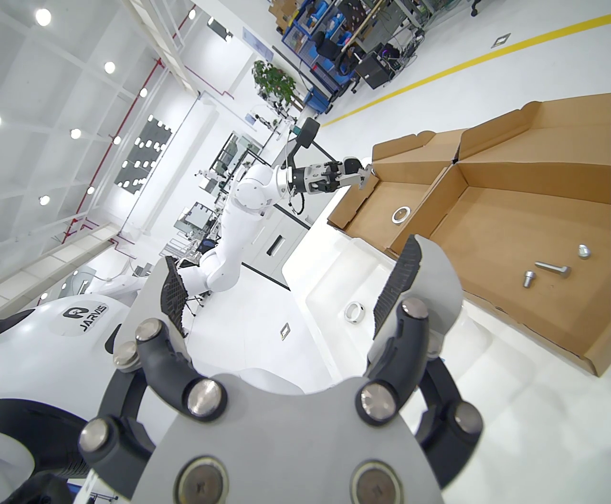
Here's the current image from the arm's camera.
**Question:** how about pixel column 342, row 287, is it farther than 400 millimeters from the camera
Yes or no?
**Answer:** yes

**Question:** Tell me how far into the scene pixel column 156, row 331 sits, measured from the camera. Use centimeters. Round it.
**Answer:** Pixel column 156, row 331 sits about 8 centimeters away.

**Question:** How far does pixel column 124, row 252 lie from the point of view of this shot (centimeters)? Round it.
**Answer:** I'd estimate 581 centimeters.

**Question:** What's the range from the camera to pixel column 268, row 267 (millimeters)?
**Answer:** Its depth is about 1300 millimeters.

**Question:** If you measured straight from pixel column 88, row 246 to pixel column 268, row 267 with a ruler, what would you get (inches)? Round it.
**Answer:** roughly 238 inches

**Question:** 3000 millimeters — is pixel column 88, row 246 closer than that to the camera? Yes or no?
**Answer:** no

